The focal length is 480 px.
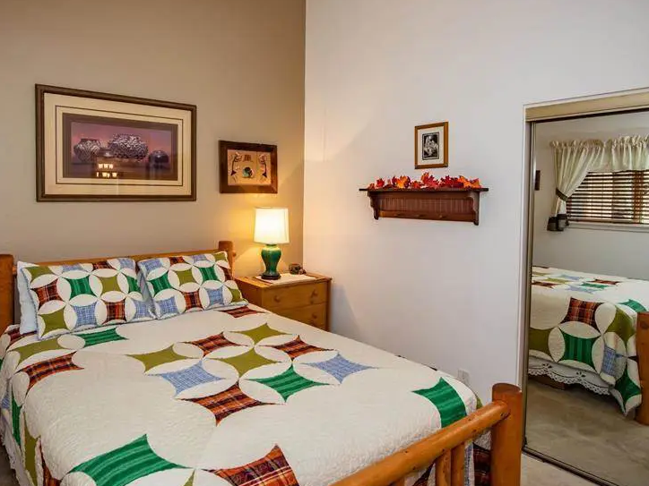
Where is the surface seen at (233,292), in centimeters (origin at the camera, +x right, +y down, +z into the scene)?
(-60, 31, 304)

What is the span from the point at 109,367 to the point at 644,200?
2.55m

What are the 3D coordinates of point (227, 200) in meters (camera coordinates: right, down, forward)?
(-0.77, -0.33, 3.63)

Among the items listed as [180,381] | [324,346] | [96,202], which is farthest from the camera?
[96,202]

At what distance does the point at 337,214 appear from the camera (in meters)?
3.91

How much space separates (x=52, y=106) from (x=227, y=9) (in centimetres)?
155

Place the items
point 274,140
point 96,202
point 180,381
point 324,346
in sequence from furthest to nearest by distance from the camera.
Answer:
point 274,140 → point 96,202 → point 324,346 → point 180,381

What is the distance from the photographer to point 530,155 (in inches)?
112

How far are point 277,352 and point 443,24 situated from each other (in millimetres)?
2292

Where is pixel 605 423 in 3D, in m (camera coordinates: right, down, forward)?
(1.40, 0.91, 2.76)

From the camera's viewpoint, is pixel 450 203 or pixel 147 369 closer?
pixel 147 369

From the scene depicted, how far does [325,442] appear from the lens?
1.50 metres

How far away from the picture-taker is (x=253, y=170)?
3747 millimetres

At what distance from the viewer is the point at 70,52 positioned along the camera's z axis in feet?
8.85

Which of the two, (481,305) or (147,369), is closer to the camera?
(147,369)

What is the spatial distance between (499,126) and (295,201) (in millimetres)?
1772

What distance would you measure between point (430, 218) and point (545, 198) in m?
0.68

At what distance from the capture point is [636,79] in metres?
2.45

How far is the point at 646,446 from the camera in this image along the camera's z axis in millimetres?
2604

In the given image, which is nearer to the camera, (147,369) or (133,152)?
(147,369)

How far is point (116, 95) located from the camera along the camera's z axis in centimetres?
292

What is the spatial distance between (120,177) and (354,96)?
1.85 meters

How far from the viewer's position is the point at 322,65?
391 centimetres
